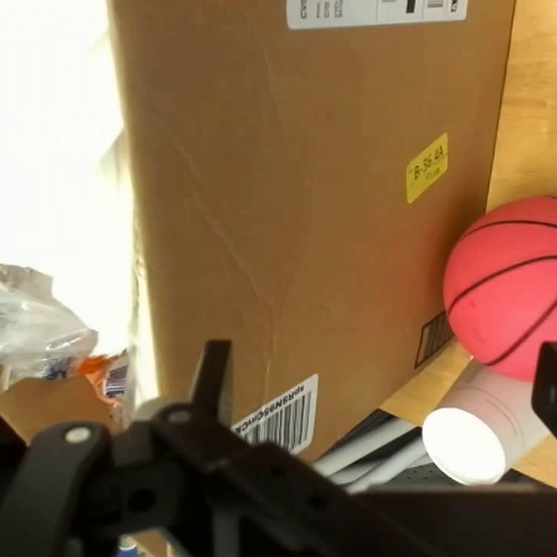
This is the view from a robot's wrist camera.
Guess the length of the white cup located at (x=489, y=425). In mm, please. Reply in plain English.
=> The overall length of the white cup located at (x=489, y=425) works out to 85 mm.
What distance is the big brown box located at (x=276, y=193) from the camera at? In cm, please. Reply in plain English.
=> From where the picture was taken, the big brown box located at (x=276, y=193) is about 25.7 cm away.
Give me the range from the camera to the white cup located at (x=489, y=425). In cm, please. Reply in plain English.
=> Relative to the camera, the white cup located at (x=489, y=425) sits at a depth of 36.7 cm.
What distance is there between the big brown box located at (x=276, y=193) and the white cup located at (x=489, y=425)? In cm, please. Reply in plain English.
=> distance from the big brown box located at (x=276, y=193) to the white cup located at (x=489, y=425) is roughly 22.1 cm
